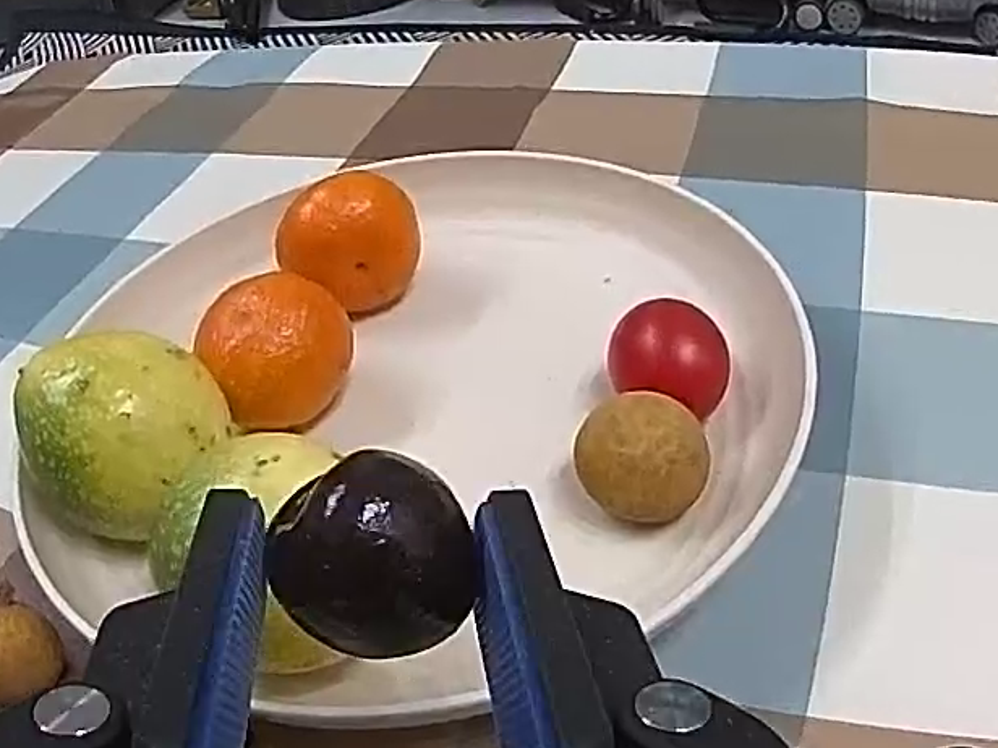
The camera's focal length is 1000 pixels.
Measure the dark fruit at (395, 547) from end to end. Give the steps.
Physical span ≈ 2.5 cm
Edges: (290, 618), (459, 505)
Apparent span = √((459 - 290)² + (618 - 505)²) = 203 px
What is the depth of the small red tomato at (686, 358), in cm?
22.6
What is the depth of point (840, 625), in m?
0.177
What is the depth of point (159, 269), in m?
0.296
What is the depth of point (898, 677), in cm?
16.3
